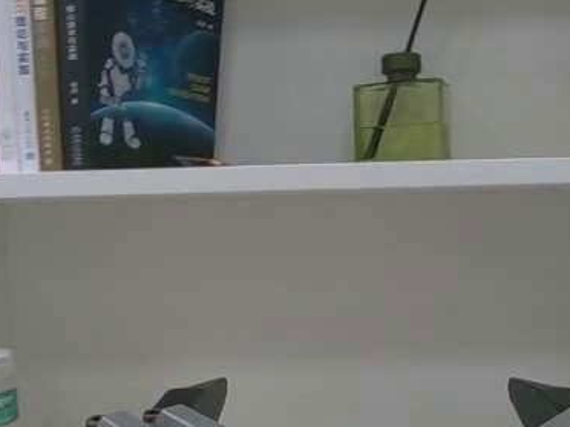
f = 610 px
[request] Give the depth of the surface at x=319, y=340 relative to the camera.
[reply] around 37 millimeters
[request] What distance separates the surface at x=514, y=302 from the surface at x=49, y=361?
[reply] around 29 millimeters
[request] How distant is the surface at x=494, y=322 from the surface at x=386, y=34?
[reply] around 18 millimeters
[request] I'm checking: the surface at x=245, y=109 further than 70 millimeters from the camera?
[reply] no
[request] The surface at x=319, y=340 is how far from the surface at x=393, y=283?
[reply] around 6 millimeters
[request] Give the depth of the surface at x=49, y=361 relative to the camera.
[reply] around 40 millimeters
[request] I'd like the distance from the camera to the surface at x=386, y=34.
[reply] around 36 millimeters
